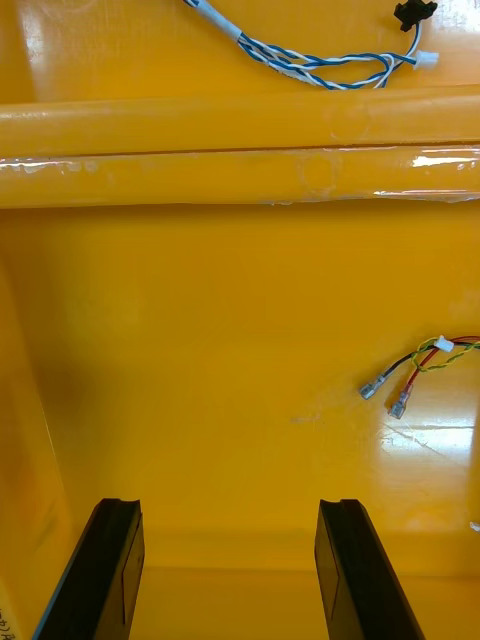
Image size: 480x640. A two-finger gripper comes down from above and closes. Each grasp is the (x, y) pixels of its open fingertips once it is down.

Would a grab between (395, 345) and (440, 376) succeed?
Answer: No

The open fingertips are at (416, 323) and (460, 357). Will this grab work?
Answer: Yes

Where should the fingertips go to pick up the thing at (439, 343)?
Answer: [[414, 326], [461, 355]]

